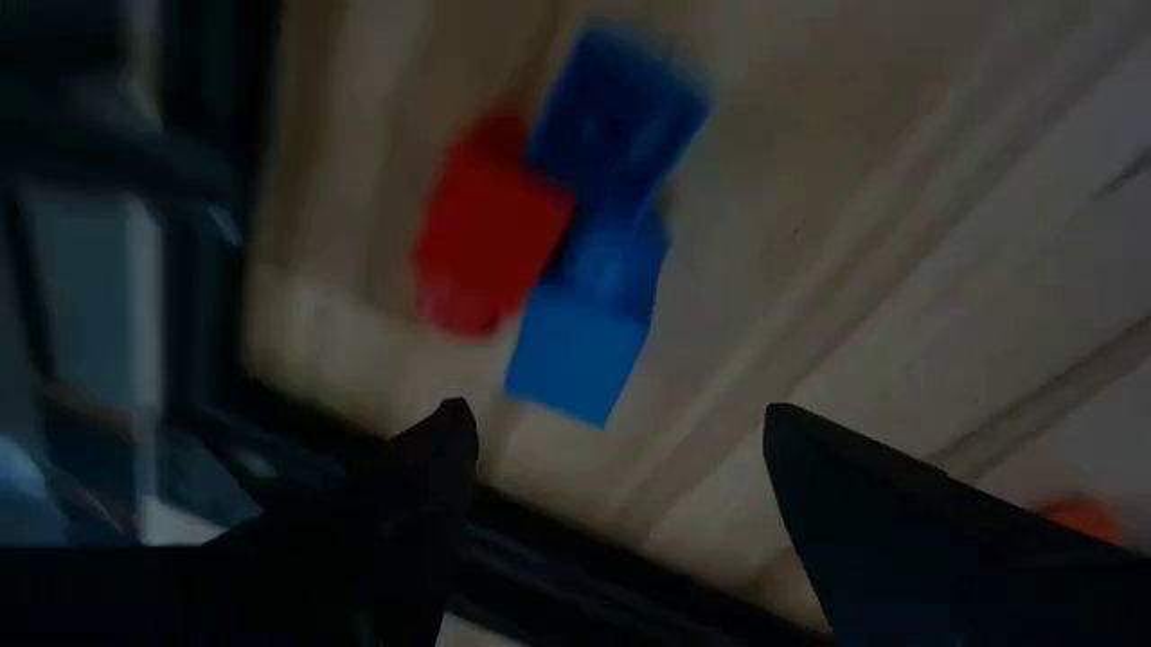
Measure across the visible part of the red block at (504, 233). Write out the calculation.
True size ≈ 3.1 cm
Edges: (430, 196), (550, 256)
Apparent size = √((550 − 430)² + (256 − 196)²) = 134 px
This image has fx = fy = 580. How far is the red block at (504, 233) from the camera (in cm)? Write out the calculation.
Distance = focal length × true size / apparent size = 580 × 3.1 / 134 = 13.4 cm
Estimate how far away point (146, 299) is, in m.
0.189
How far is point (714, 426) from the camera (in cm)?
19.9
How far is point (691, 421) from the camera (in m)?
0.200
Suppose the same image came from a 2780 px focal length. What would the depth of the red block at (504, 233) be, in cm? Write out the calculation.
Distance = focal length × true size / apparent size = 2780 × 3.1 / 134 = 64.3 cm
